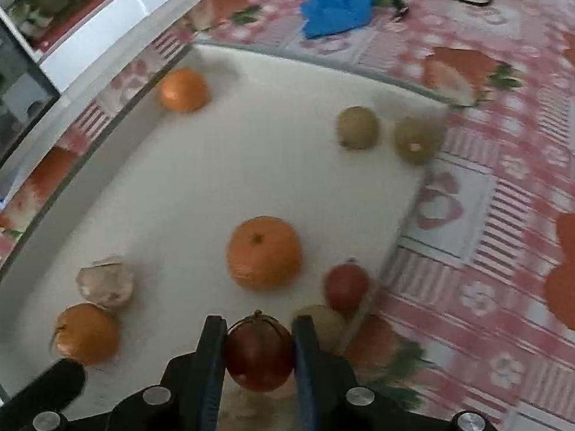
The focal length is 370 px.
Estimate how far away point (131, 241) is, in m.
0.23
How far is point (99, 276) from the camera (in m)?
0.19
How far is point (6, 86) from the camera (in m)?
1.12
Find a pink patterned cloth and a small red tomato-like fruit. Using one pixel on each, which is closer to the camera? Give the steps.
Pink patterned cloth: pixel (555, 278), depth ~ 15.2 cm
Small red tomato-like fruit: pixel (259, 347), depth ~ 10.7 cm
Depths: 10.7 < 15.2
Closer to the camera: small red tomato-like fruit
